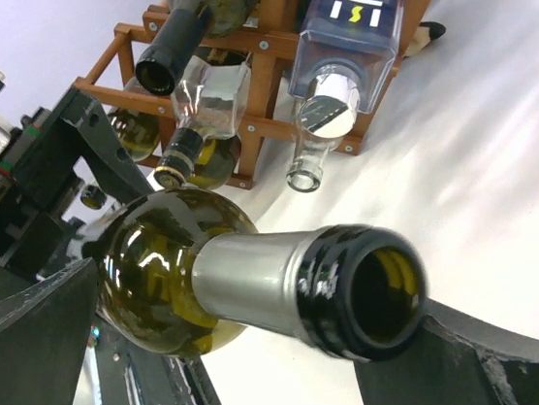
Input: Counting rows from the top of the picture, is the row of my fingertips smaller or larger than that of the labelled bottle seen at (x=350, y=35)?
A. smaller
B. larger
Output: B
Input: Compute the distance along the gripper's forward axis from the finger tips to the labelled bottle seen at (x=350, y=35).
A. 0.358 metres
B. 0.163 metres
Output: B
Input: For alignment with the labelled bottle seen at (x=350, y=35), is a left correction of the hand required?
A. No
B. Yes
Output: A
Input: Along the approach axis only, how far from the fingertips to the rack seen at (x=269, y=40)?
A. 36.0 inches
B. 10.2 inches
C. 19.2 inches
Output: B
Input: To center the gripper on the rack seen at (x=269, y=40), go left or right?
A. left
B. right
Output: B
